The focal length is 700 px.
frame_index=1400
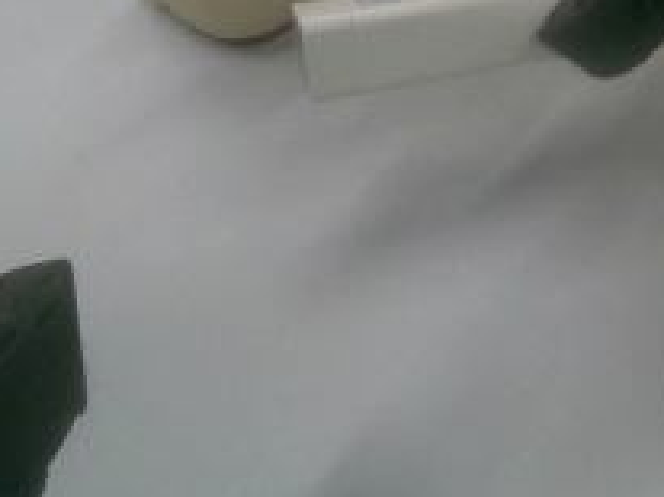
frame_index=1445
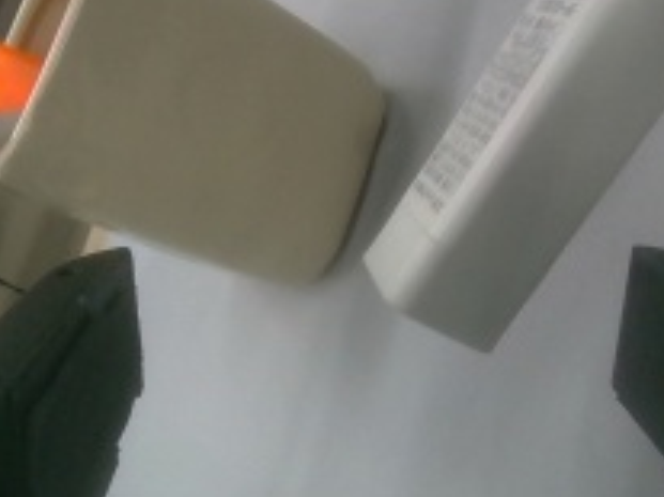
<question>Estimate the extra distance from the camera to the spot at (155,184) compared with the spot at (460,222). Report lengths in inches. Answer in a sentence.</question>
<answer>Compared with the spot at (460,222), the spot at (155,184) is farther from the lens by 3.4in.</answer>
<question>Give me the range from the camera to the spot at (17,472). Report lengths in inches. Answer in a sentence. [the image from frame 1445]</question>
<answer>The camera sees the spot at (17,472) at a depth of 2.7in.</answer>
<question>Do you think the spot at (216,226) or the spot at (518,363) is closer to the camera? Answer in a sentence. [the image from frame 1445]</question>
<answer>Of the spot at (216,226) and the spot at (518,363), nearest the camera position is the spot at (518,363).</answer>
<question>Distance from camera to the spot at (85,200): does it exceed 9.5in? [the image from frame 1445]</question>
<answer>no</answer>
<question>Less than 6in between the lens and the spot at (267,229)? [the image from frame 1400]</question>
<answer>no</answer>
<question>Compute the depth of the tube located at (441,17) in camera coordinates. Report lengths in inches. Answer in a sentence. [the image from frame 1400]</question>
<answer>The range from the camera to the tube located at (441,17) is 6.1in.</answer>
